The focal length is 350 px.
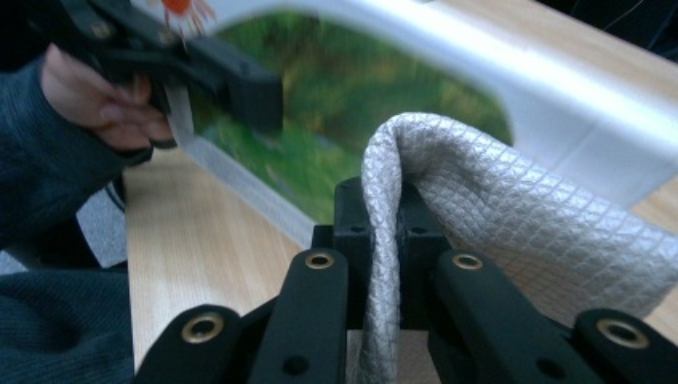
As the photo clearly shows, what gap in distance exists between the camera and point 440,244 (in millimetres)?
76

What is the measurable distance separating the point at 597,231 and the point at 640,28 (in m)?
1.56

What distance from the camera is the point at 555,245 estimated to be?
0.272 feet

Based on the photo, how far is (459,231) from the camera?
10.1 centimetres

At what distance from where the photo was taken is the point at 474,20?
0.50m

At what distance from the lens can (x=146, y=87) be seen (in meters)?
0.19

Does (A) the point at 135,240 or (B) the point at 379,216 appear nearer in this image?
(B) the point at 379,216

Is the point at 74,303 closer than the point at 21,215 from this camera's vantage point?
No

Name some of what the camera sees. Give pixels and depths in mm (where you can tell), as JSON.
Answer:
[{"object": "cloth", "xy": [482, 210], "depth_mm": 92}, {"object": "green cover", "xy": [360, 96]}]

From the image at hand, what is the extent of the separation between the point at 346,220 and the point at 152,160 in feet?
1.05

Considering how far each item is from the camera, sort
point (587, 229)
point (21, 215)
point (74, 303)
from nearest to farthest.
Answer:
point (587, 229) → point (21, 215) → point (74, 303)

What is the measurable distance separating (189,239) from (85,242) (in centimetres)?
26.8

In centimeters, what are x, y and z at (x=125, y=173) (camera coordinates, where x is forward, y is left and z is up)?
(32.9, 20.3, 1.7)

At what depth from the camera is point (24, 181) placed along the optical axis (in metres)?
0.23

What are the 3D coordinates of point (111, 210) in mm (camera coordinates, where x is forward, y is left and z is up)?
(1075, 708, -60)

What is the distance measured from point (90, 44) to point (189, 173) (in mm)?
176

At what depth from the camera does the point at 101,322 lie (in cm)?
27.7

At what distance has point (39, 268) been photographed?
0.42 meters
